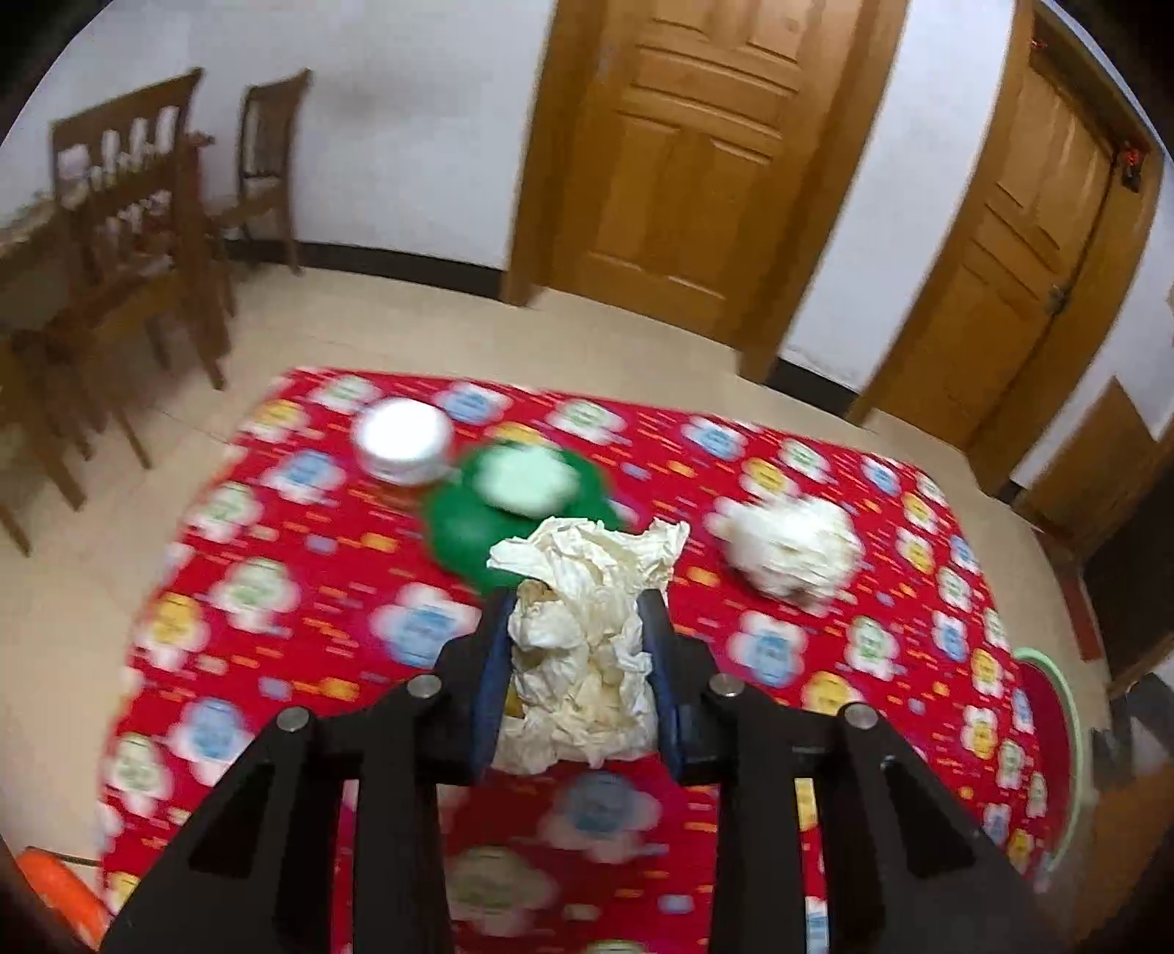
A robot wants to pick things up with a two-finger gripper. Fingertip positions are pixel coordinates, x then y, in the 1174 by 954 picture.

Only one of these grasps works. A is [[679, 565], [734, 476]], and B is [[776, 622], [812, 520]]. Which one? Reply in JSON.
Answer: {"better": "B", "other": "slips"}

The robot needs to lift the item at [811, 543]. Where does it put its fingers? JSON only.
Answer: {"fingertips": [[762, 500], [822, 639]]}

